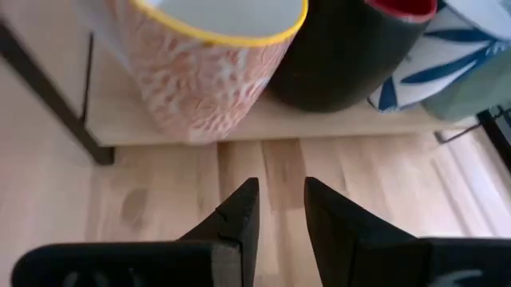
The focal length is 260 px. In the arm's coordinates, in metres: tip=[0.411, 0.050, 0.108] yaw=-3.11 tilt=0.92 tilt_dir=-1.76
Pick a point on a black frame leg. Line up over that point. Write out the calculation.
Black frame leg: at (20, 60)
Where the gripper would land: (232, 239)
Offset right in the image ≈ -0.109 m
Offset up in the image ≈ 0.037 m
Image right, in the arm's axes = (cos(yaw), sin(yaw)) = (cos(-3.11), sin(-3.11)) = (-1.000, -0.032)
Image up, in the arm's axes = (-sin(yaw), cos(yaw)) = (0.032, -1.000)
Move = offset right × image right + offset up × image up = -0.109 × (-1.000, -0.032) + 0.037 × (0.032, -1.000) = (0.110, -0.034) m
Goal = tip + move = (0.411, 0.050) + (0.110, -0.034) = (0.521, 0.016) m
Distance to move = √(0.110² + (-0.034)²) = 0.115 m
Lined up before moving (within 0.02 m)? 0.115 ≥ 0.02, so no
